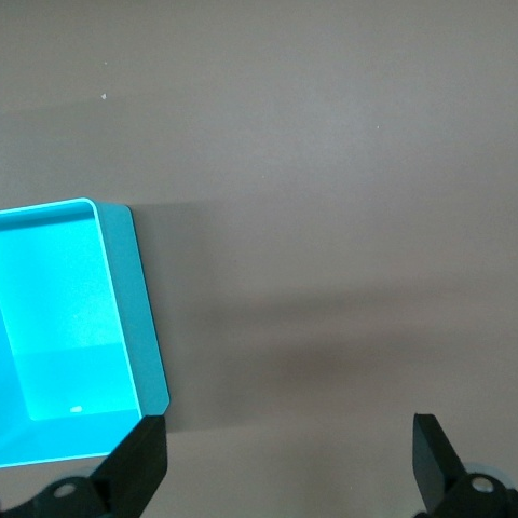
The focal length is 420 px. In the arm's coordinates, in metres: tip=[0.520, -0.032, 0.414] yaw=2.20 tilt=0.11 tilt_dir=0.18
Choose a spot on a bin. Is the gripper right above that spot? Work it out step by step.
Bin: at (132, 303)
Spot straight below the gripper: (324, 251)
Offset right in the image ≈ -0.247 m
Offset up in the image ≈ -0.054 m
Image right, in the arm's axes = (cos(yaw), sin(yaw)) = (cos(2.20), sin(2.20)) = (-0.589, 0.808)
Image up, in the arm's axes = (-sin(yaw), cos(yaw)) = (-0.808, -0.589)
Move = offset right × image right + offset up × image up = -0.247 × (-0.589, 0.808) + (-0.054) × (-0.808, -0.589) = (0.189, -0.168) m
Target = tip + move = (0.520, -0.032) + (0.189, -0.168) = (0.709, -0.200) m
Distance to move = √(0.189² + (-0.168)²) = 0.253 m
Lined up (within 0.02 m)? 0.253 ≥ 0.02, so no
